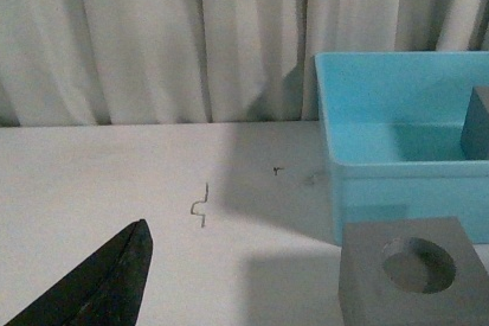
The in-plane displacement between the gripper axis and the round-hole cube at (419, 319) amounts to seven centimetres right and seventeen centimetres down.
Along the camera's viewing axis, the round-hole cube at (419, 319) is twenty-nine centimetres out.
